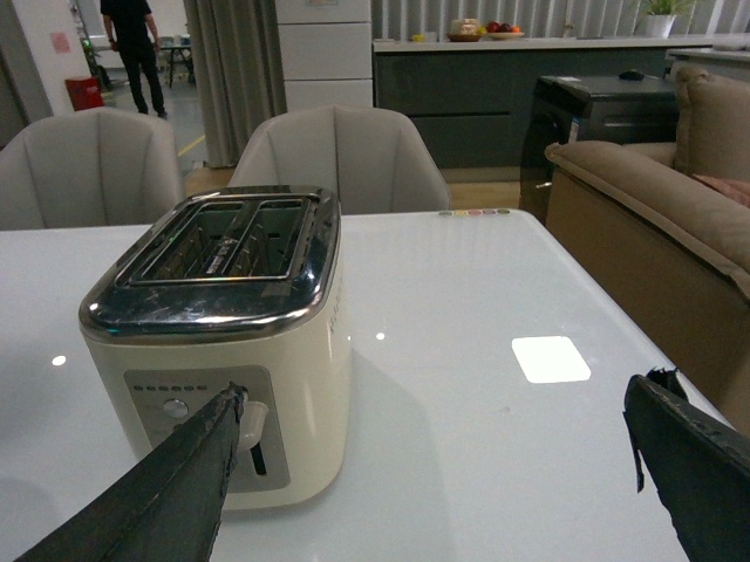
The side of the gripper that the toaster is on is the left.
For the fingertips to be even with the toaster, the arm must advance 15.9 cm.
